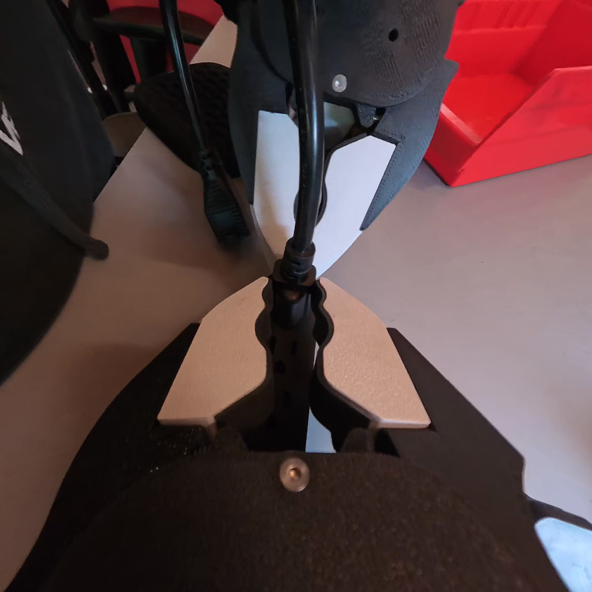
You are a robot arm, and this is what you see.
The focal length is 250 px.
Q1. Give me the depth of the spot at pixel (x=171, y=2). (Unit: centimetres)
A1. About 12.5 cm from the camera.

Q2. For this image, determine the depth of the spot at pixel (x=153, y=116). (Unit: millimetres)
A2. It's 253 mm away.

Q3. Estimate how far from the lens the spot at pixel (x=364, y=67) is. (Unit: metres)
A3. Estimated at 0.098 m.

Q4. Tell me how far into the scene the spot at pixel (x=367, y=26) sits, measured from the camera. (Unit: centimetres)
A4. The depth is 9.3 cm.

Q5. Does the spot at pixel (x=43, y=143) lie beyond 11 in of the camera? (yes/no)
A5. No

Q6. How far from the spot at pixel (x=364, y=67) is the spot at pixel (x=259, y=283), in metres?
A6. Roughly 0.095 m in a straight line.

